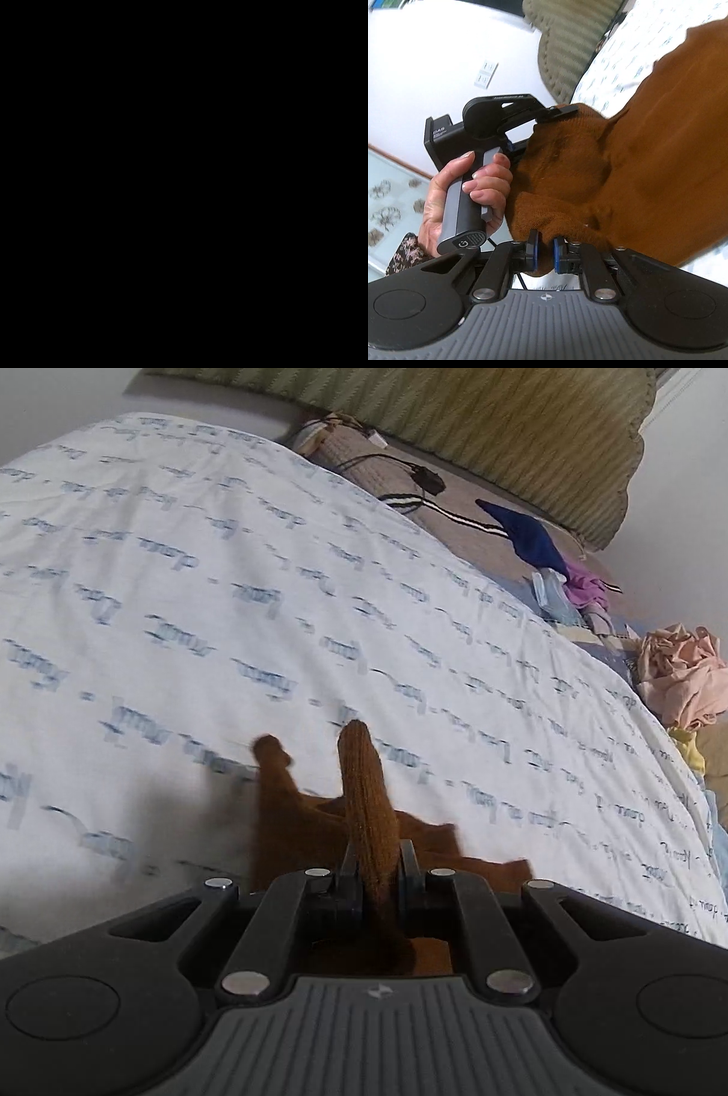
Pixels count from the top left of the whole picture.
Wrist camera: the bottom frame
Input: is the bed at 156,595 more distant from the lens than the spot at 476,454
[1] No
[2] Yes
Output: 1
Input: The spot at 207,807 or the spot at 632,422, farther from camera?
[1] the spot at 207,807
[2] the spot at 632,422
Output: 2
Input: Looking at this photo, what's the depth of the spot at 162,392?
[1] 639 mm
[2] 373 mm
Output: 1
Input: Is the spot at 624,769 farther from the camera than the spot at 93,749, or is it the other way around?
[1] the spot at 93,749
[2] the spot at 624,769
Output: 2
Input: If you stretched a string from the bed at 156,595 straight to the spot at 207,807, how long would it be?
[1] 428 mm
[2] 247 mm
[3] 142 mm
Output: 3
